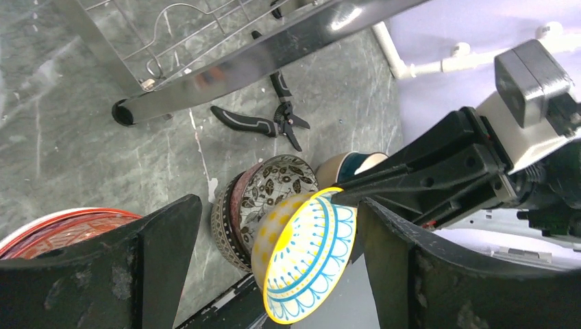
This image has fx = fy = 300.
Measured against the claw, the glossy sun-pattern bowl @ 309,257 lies right.
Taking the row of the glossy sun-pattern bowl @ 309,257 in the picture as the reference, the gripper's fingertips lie above it.
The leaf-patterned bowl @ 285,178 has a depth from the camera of 12.2 inches.
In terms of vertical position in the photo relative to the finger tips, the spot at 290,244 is further down.
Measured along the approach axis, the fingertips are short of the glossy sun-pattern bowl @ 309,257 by 1.3 inches.
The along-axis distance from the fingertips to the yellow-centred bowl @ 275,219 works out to 1.6 inches.
